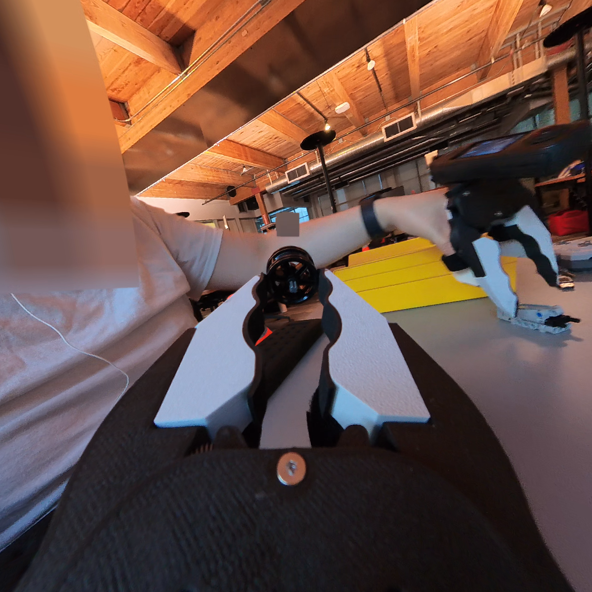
Seen from the camera, the black wheel at 290,278 lies at a depth of 0.14 m.
The distance between the camera and the spot at 194,18 comes out to 2.65 m.
The range from the camera to the spot at 526,24 is 4.01 m.
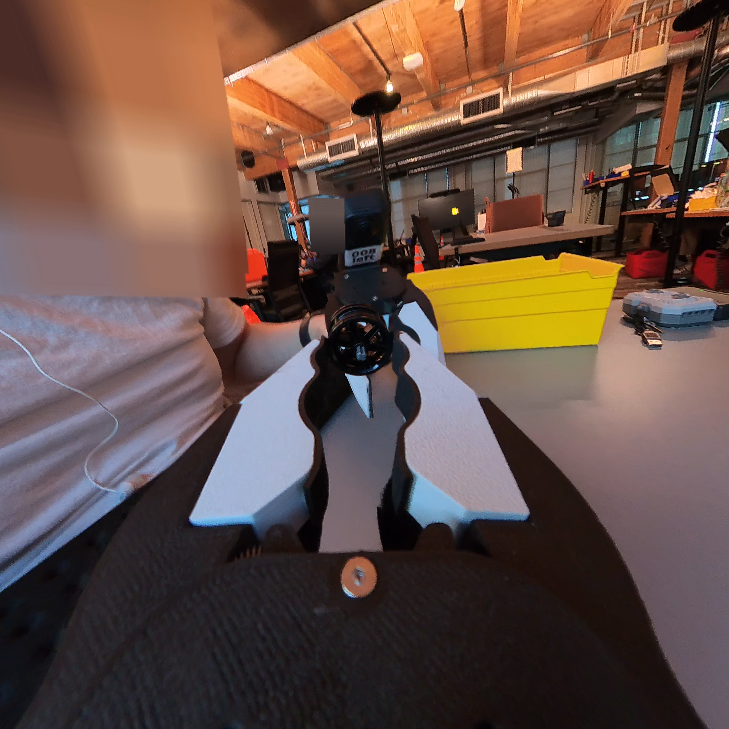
Seen from the camera, the yellow bin at 513,307 lies at a depth of 0.41 m.
The distance between the camera and the black wheel at 358,347 comes out to 0.14 m.
The range from the camera to the spot at 83,485 is 0.23 m.
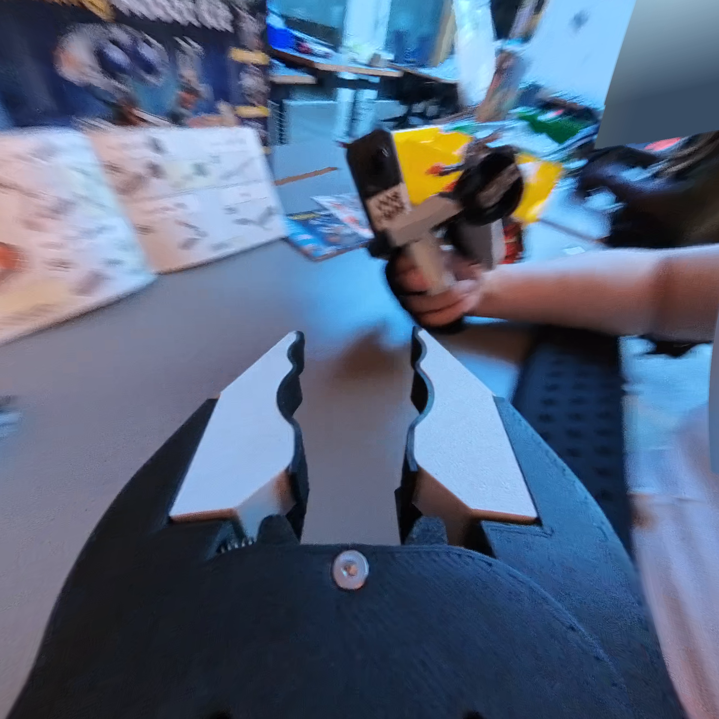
Seen from the camera, the spot at 178,436 lies at a depth of 0.08 m.
The distance between the camera and the dark perforated panel at 572,408 comes out to 0.27 m.
The range from the camera to the spot at 296,489 is 0.07 m.
